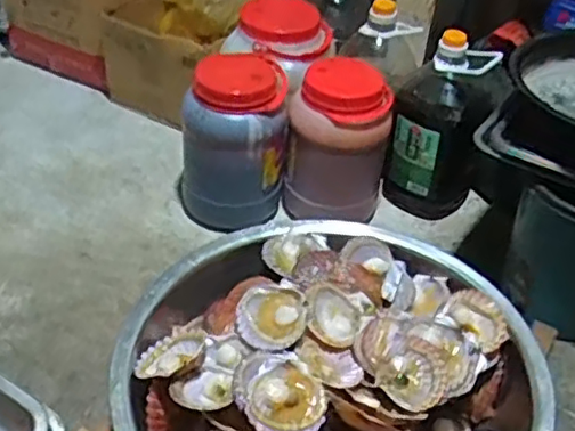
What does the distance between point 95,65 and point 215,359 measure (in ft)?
3.695

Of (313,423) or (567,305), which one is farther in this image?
(567,305)

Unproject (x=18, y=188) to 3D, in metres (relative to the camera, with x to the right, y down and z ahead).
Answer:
(-0.507, -0.050, 1.381)

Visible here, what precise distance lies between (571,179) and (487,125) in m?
0.154

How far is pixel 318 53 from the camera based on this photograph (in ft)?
4.471

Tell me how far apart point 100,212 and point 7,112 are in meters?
0.466

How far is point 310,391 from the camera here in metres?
0.597

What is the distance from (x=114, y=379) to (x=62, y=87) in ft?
3.982

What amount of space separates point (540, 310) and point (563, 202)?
0.332 m

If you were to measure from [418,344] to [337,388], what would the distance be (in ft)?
0.299

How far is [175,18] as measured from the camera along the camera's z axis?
1.562m

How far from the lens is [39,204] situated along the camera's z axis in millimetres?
1341

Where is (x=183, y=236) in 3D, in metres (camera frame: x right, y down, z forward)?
(-0.188, 0.038, 1.309)

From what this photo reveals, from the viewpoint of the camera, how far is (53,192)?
4.506 ft

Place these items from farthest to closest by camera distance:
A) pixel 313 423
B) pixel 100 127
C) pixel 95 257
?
pixel 100 127
pixel 95 257
pixel 313 423

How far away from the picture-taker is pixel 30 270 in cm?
120.7

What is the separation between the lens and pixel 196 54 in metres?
1.434

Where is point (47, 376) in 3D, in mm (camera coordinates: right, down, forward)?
(-355, 239, 1077)

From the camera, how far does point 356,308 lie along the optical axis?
701 mm

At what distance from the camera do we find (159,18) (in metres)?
1.663

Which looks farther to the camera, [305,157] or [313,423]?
[305,157]

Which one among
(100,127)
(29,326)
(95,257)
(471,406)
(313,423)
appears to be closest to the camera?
(313,423)

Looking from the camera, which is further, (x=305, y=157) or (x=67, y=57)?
(x=67, y=57)
